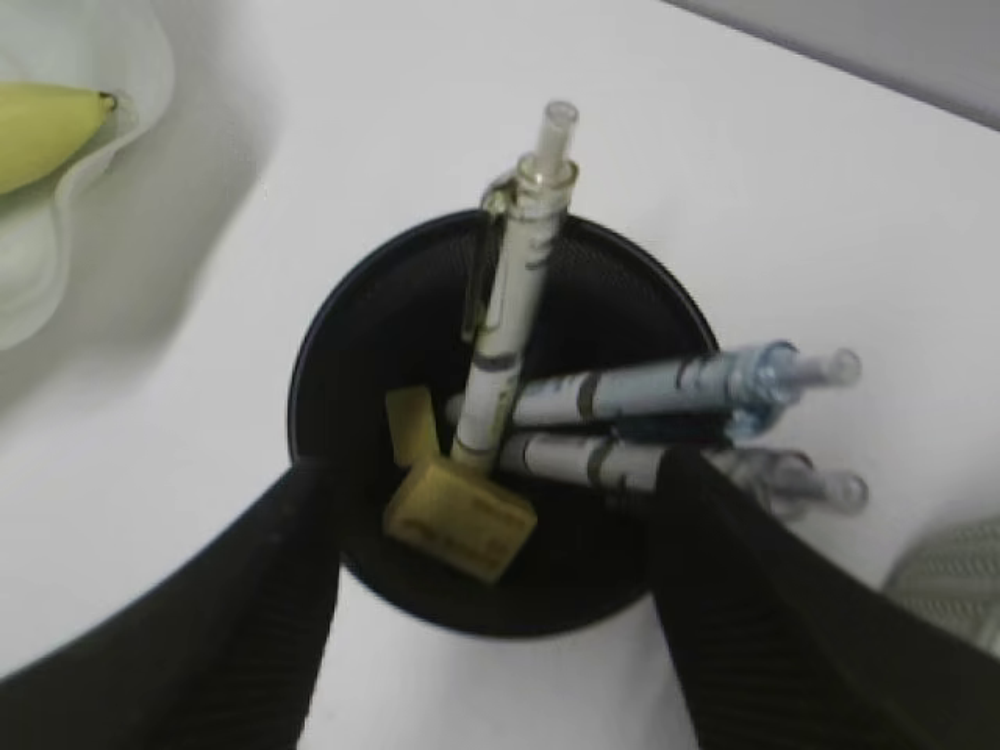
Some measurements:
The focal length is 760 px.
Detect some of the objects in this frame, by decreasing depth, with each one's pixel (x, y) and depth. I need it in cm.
1. white bowl: [114, 46], 24.8 cm
2. yellow banana: [41, 125], 24.2 cm
3. yellow block: [408, 410], 21.4 cm
4. gray ribbed container: [950, 580], 18.9 cm
5. yellow block: [444, 510], 18.5 cm
6. black mesh pen holder: [396, 319], 17.8 cm
7. white pen: [535, 200], 13.4 cm
8. white pen: [755, 385], 12.3 cm
9. white pen: [780, 482], 11.5 cm

